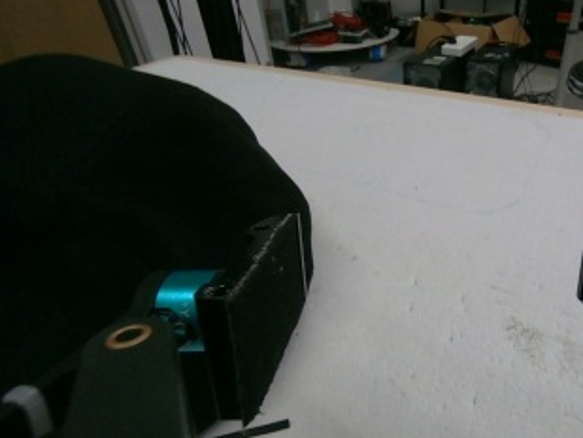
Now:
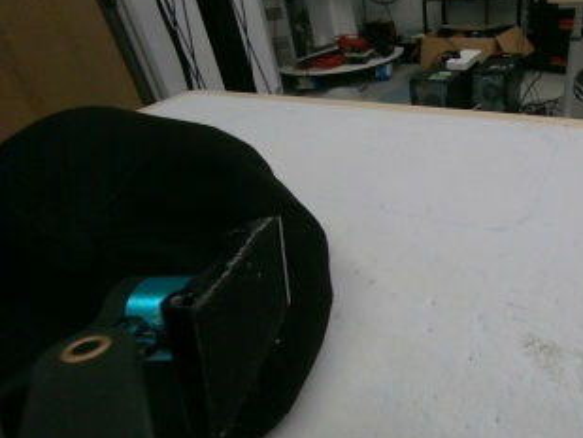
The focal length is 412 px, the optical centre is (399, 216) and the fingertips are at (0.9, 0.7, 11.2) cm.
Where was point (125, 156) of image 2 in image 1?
[97, 109]
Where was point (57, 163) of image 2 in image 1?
[20, 111]
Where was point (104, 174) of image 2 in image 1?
[73, 127]
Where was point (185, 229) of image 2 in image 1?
[160, 190]
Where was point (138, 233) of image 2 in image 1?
[109, 191]
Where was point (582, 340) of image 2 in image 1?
[563, 326]
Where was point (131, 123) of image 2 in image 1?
[105, 75]
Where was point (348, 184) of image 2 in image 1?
[335, 158]
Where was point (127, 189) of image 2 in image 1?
[98, 144]
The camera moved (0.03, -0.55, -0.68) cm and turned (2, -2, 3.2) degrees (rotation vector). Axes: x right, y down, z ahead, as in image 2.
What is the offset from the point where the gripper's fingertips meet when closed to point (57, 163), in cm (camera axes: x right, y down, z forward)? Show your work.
In image 1: (20, 111)
Lens distortion: small
Corrected for the turn = (20, 111) rotated by (-2, 2, -3.2) degrees = (44, 149)
Disparity in y = 149 - 163 = -14 px
Pixels from centre = 149 - 216 = -67 px
Depth = (focal length * move down - pixels from centre * move ahead) / disparity = (412 * (-0.55) - (-67) * (-0.68)) / (-14) = (-226.6 - 45.56) / (-14) = -272.16 / (-14) = 19.4 cm
Right of the camera ~ -16.3 cm
Down from the camera ~ -2.6 cm
From the fingertips = (right, down, depth) - fingertips = (-16.3, -2.6, 19.4) - (0.9, 0.7, 11.2) = (-17.2, -3.3, 8.2) cm
Between the fingers? no
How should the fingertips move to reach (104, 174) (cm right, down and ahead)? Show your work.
In image 1: (73, 127)
Lens distortion: small
Corrected for the turn = (73, 127) rotated by (-2, 2, -3.2) degrees = (94, 161)
Disparity in y = 161 - 174 = -13 px
Pixels from centre = 161 - 216 = -55 px
Depth = (focal length * move down - pixels from centre * move ahead) / disparity = (412 * (-0.55) - (-55) * (-0.68)) / (-13) = (-226.6 - 37.4) / (-13) = -264 / (-13) = 20.3 cm
Right of the camera ~ -14.7 cm
Down from the camera ~ -2.1 cm
From the fingertips = (right, down, depth) - fingertips = (-14.7, -2.1, 20.3) - (0.9, 0.7, 11.2) = (-15.6, -2.8, 9.1) cm
Between the fingers? no
